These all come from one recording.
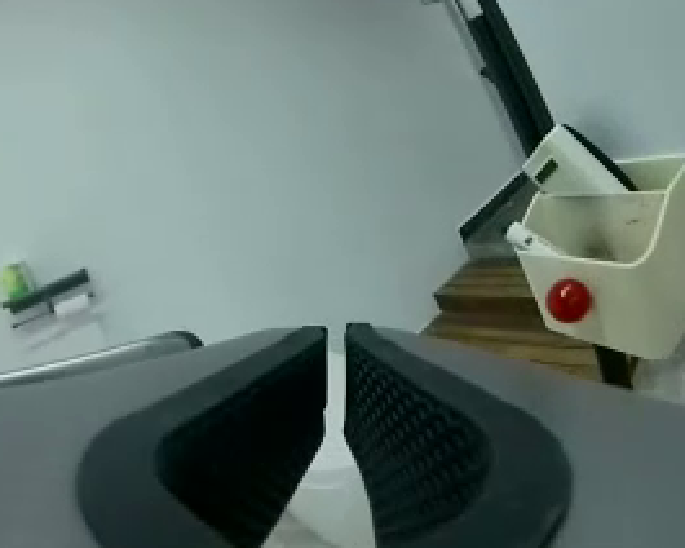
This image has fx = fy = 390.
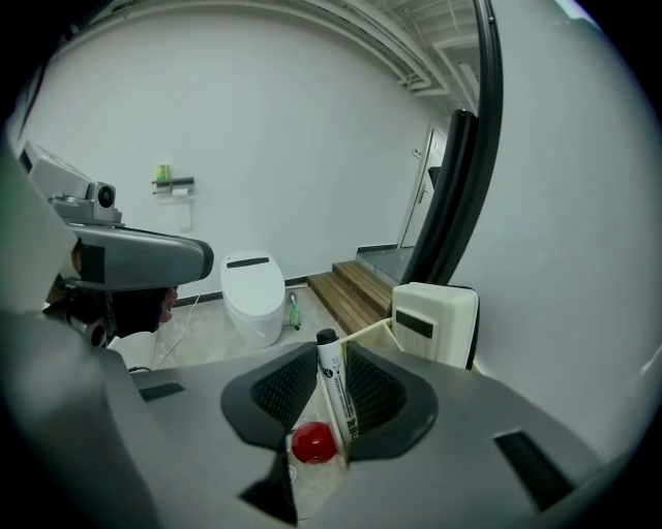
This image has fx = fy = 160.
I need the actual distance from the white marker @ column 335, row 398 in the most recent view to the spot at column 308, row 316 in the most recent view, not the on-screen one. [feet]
roughly 4.4 feet
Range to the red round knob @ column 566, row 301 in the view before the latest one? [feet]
The red round knob @ column 566, row 301 in the view before the latest one sits about 0.9 feet away.
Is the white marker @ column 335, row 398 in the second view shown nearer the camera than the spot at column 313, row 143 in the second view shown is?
Yes.
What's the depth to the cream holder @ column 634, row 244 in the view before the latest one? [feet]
Roughly 0.8 feet from the viewpoint.
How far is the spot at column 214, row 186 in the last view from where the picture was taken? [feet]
The camera is 2.9 feet from the spot at column 214, row 186 in the last view.
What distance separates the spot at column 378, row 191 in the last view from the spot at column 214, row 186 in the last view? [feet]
Around 5.3 feet, point to point.
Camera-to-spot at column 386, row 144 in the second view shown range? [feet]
Maybe 4.7 feet.
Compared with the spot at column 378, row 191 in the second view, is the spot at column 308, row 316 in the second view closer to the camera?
Yes.
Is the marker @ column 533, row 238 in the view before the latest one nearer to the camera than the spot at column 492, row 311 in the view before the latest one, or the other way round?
The marker @ column 533, row 238 in the view before the latest one.
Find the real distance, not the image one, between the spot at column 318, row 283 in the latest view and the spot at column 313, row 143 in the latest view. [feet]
I'd say 4.3 feet.
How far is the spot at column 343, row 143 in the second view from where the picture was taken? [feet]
Its depth is about 4.0 feet.
